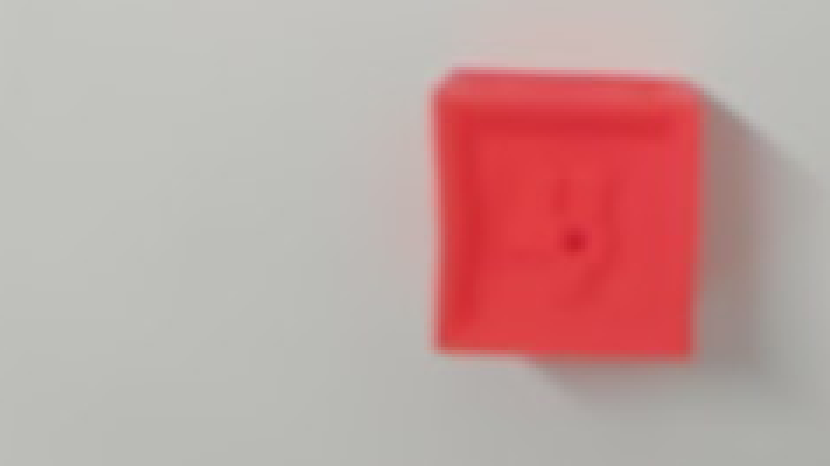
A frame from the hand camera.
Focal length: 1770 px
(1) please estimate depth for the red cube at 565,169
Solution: 357 mm
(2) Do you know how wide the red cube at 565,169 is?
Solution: 52 mm
